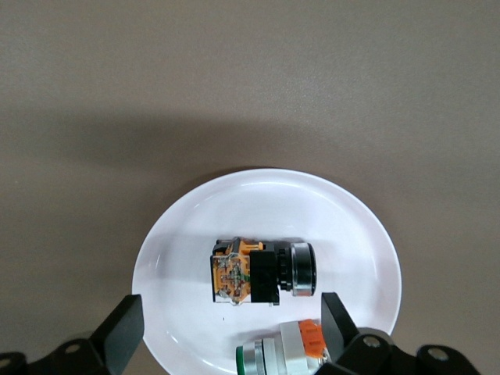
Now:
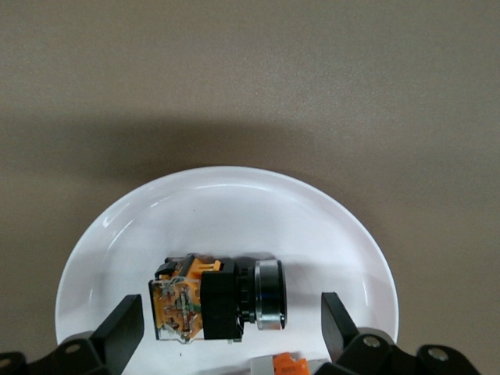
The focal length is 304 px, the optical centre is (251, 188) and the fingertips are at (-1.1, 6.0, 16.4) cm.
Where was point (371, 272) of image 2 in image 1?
[381, 255]
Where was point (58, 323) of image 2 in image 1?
[134, 289]
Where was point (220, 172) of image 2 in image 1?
[263, 173]
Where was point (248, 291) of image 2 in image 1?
[286, 265]
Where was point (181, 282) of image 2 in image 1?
[235, 257]
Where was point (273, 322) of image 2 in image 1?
[305, 290]
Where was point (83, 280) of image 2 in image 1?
[153, 255]
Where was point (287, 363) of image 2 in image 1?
[311, 327]
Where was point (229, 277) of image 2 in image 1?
[271, 255]
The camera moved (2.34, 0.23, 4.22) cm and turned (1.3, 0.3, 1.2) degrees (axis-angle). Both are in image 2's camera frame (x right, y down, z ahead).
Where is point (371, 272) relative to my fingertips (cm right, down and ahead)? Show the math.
In image 1: (381, 255)
Lens distortion: small
Corrected for the turn = (381, 255) rotated by (-1.3, -0.3, -1.2) degrees = (381, 259)
Disparity in y = 259 - 272 = -13 px
Pixels from centre = 259 - 188 = 71 px
Depth = (focal length * move down - pixels from centre * move ahead) / disparity = (304 * 0.23 - 71 * 4.22) / (-13) = (69.92 - 299.62) / (-13) = -229.7 / (-13) = 17.7 cm
Right of the camera = (x - centre x) * depth / focal length = (371 - 251) * 17.7 / 304 = 7.0 cm
Down from the camera = (y - centre y) * depth / focal length = (272 - 188) * 17.7 / 304 = 4.9 cm
Offset = (right, down, depth) - fingertips = (7.0, 4.9, 17.7) - (-1.1, 6.0, 16.4) = (8.1, -1.1, 1.3) cm
Between the fingers? no
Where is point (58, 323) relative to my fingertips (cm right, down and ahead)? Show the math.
In image 1: (134, 289)
Lens distortion: small
Corrected for the turn = (134, 289) rotated by (-1.3, -0.3, -1.2) degrees = (133, 299)
Disparity in x = 133 - 58 = 75 px
Pixels from centre = 133 - 251 = -118 px
Depth = (focal length * move right - pixels from centre * move ahead) / disparity = (304 * 2.34 - (-118) * 4.22) / 75 = (711.36 - (-497.96)) / 75 = 1209.32 / 75 = 16.1 cm
Right of the camera: about -10.4 cm
Down from the camera: about 7.3 cm
Offset = (right, down, depth) - fingertips = (-10.4, 7.3, 16.1) - (-1.1, 6.0, 16.4) = (-9.3, 1.3, -0.3) cm
Between the fingers? no
